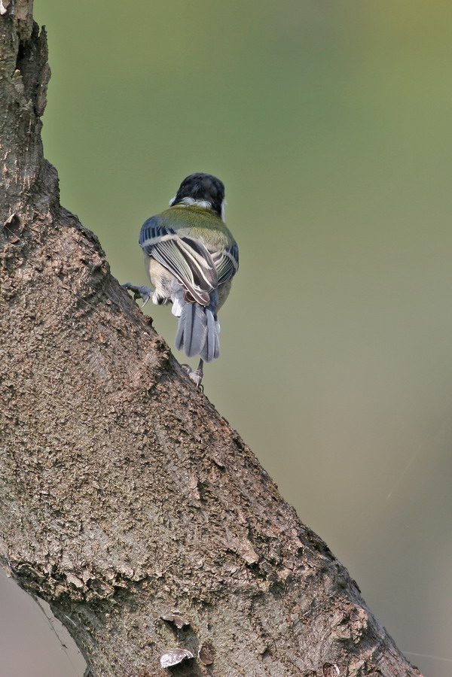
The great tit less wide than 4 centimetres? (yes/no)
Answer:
no
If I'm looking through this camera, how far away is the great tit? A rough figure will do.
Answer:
approx. 52 centimetres
